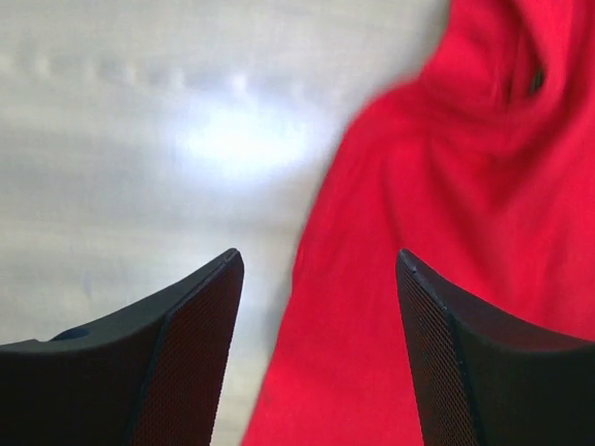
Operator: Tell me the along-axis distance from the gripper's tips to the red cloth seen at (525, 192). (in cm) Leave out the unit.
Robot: 8.3
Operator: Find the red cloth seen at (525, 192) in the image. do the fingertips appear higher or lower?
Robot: lower
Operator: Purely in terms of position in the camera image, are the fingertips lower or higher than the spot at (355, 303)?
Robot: higher
